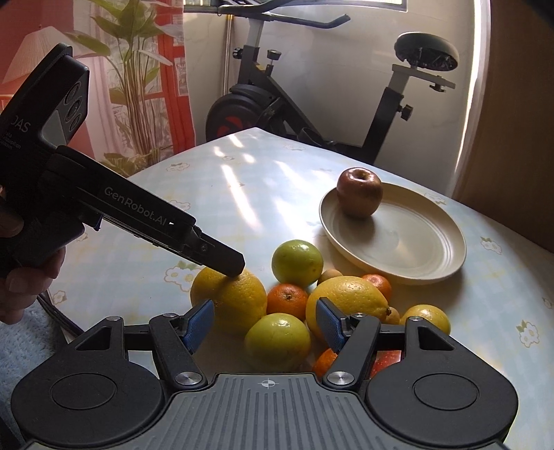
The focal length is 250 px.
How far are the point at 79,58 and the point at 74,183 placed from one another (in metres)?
0.705

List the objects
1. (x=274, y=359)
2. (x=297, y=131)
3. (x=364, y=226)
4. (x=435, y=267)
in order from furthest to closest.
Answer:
1. (x=297, y=131)
2. (x=364, y=226)
3. (x=435, y=267)
4. (x=274, y=359)

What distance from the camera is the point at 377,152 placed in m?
0.770

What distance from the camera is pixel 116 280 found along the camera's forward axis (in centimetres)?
25.2

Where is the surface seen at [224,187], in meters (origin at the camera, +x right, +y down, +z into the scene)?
(-0.064, -0.088, 0.398)

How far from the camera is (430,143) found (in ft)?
2.787

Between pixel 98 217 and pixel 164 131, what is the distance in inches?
30.69

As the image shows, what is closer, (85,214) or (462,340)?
(85,214)

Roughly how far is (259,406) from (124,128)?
2.792 feet

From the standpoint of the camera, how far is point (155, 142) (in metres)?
0.775

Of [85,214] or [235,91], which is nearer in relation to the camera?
[85,214]

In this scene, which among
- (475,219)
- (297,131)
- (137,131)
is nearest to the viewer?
(475,219)

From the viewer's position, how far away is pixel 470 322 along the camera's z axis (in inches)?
7.81

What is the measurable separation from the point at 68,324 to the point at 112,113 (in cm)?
67.1

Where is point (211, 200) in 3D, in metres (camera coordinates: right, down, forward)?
(-0.079, -0.062, 0.370)

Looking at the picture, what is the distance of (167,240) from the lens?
0.437 feet

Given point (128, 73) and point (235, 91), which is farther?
point (235, 91)

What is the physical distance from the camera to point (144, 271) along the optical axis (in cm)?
26.4

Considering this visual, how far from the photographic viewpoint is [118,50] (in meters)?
0.500

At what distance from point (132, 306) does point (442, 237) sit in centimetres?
37.7

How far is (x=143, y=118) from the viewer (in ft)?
2.289

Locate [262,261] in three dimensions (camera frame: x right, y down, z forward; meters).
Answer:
(-0.003, 0.019, 0.276)

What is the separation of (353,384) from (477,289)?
0.292 m
